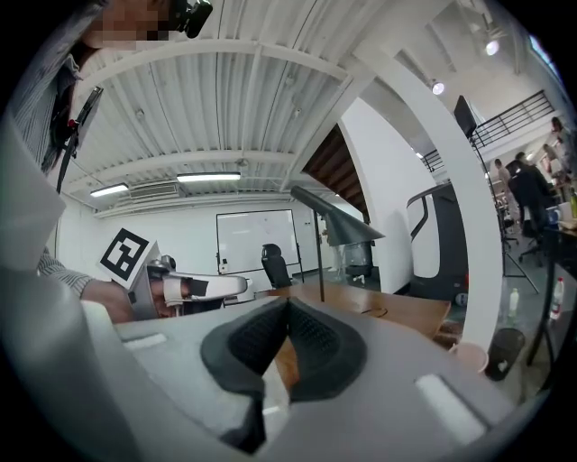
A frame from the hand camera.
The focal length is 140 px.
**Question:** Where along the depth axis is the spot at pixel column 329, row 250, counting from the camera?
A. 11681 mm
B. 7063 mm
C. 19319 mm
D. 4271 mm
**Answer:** D. 4271 mm

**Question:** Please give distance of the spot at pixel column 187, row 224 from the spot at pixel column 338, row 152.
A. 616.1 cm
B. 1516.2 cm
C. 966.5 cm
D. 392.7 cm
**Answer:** D. 392.7 cm

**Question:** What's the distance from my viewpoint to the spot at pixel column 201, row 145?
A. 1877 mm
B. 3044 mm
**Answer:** A. 1877 mm

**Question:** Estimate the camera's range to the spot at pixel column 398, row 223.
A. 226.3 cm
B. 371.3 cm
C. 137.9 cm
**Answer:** C. 137.9 cm

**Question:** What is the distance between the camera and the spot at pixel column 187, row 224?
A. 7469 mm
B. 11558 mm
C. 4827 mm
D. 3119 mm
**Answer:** D. 3119 mm

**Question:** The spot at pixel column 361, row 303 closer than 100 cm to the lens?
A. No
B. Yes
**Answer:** B. Yes

